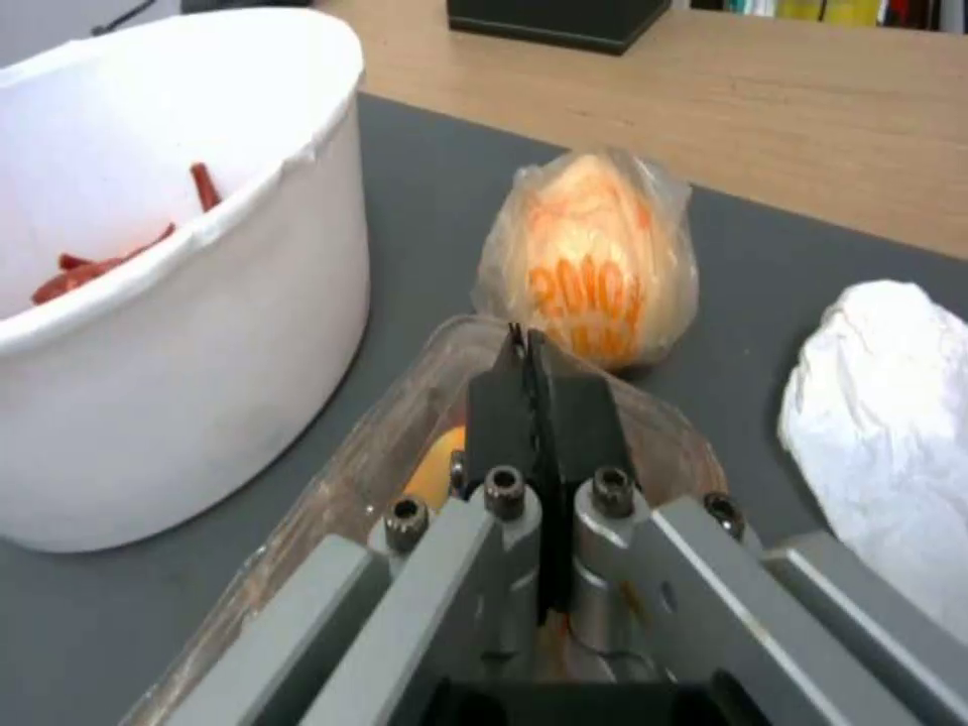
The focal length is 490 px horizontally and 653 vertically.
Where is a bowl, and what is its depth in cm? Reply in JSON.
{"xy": [156, 384], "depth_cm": 15.0}
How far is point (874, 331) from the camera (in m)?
0.178
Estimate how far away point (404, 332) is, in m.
0.244
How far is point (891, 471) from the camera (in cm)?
16.4
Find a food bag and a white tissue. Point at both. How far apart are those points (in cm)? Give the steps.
Food bag: at (586, 258), depth: about 17.9 cm
White tissue: at (875, 399), depth: about 17.3 cm
Offset in the image plane: about 10.9 cm
Depth offset = 17.9 - 17.3 = 0.6 cm
Total distance = sqrt(offset in the image plane^2 + depth offset^2) = sqrt(10.9^2 + 0.6^2) = 10.9 cm
